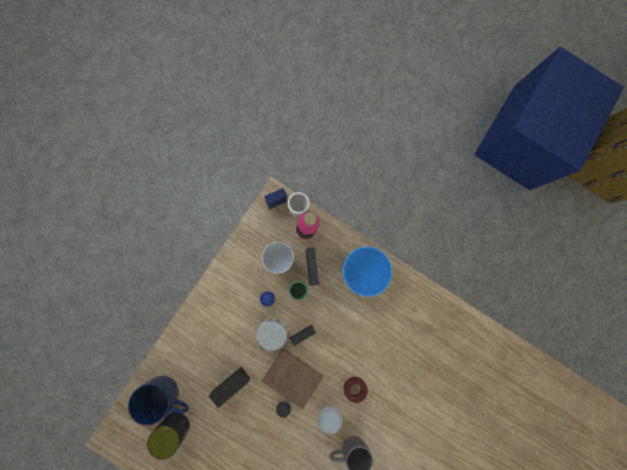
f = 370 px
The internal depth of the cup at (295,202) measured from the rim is 0.072 metres.
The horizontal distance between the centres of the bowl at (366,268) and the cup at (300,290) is 0.197 metres.
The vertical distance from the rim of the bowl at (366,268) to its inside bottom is 0.069 metres.
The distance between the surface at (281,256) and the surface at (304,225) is 0.168 metres.
